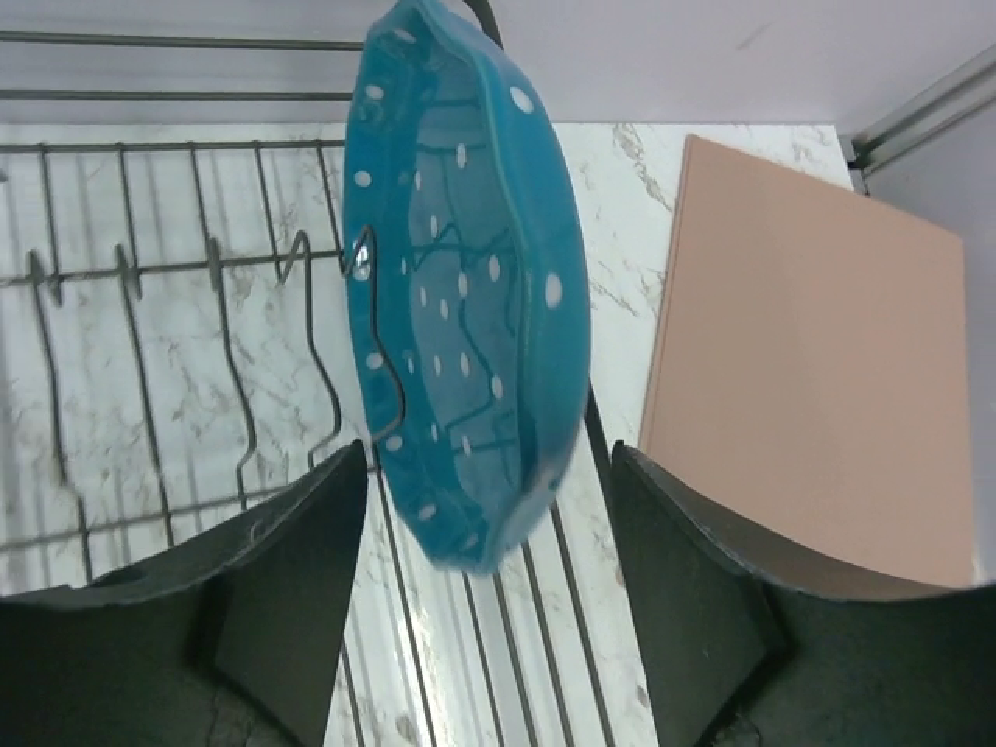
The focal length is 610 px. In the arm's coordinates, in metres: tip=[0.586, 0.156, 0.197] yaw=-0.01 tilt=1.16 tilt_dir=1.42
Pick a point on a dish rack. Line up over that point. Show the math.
Dish rack: pixel (178, 372)
Where the gripper would land: (412, 494)
Gap right in the image ≈ -0.104 m
Gap up in the image ≈ 0.060 m
Image right, in the arm's axes = (cos(yaw), sin(yaw)) = (cos(-0.01), sin(-0.01)) = (1.000, -0.010)
Image up, in the arm's axes = (-sin(yaw), cos(yaw)) = (0.010, 1.000)
Move = gap right × image right + gap up × image up = -0.104 × (1.000, -0.010) + 0.060 × (0.010, 1.000) = (-0.103, 0.061) m
Goal = tip + move = (0.586, 0.156) + (-0.103, 0.061) = (0.483, 0.217) m
Length of the move = √((-0.103)² + 0.061²) = 0.120 m
Lined up before the move (within 0.02 m)? 0.120 ≥ 0.02, so no
